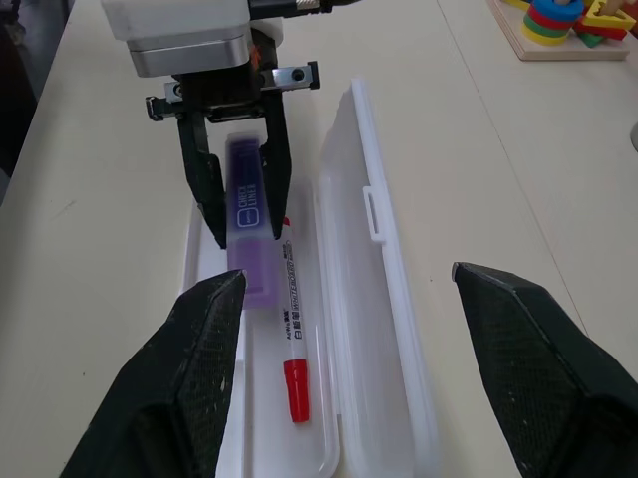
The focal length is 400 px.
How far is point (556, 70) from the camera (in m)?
0.408
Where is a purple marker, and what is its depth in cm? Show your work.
Position in the image: (251, 239)
Opposite edges: (228, 222), (269, 221)
Size in pixels = sqrt((269 - 228)^2 + (222 - 221)^2) = 41 px
Physical size: about 2.3 cm
Distance from the camera = focal length * physical size / size in pixels = 400 * 2.3 / 41 = 22.4 cm
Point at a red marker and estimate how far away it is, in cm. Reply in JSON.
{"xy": [295, 365], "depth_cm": 22.0}
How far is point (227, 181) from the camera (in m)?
0.226
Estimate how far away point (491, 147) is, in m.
0.341
